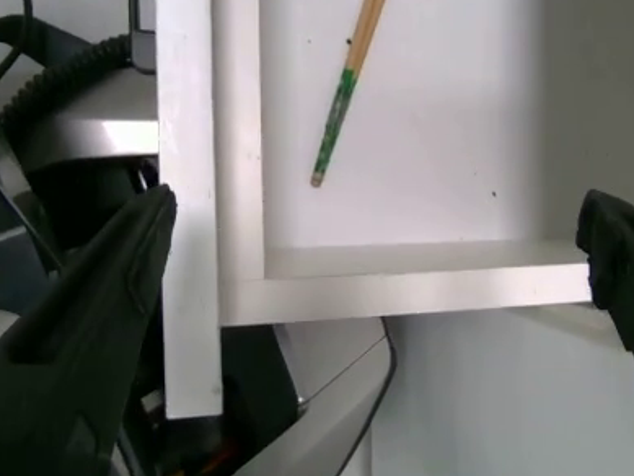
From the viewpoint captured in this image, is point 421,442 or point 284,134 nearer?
point 284,134

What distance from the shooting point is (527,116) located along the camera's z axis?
35.1 cm

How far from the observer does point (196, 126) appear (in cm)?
16.8

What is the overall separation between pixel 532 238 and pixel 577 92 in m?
0.104

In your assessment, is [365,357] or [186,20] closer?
[186,20]

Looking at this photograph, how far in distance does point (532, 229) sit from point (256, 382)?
12.27 inches

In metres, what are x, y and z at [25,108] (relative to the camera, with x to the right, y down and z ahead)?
(-0.268, -0.119, 0.490)

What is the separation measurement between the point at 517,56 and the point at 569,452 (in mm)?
245

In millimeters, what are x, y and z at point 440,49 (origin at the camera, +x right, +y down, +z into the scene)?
(81, -124, 342)

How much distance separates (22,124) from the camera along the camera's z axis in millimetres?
494

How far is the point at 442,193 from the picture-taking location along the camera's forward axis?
0.356 meters

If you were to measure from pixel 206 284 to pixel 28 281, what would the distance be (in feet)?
0.464

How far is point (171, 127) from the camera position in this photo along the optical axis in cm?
16.8

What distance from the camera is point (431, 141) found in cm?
35.0

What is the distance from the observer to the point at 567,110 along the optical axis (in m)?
0.349

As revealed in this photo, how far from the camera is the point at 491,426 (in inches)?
13.90

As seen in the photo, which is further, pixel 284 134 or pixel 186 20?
pixel 284 134
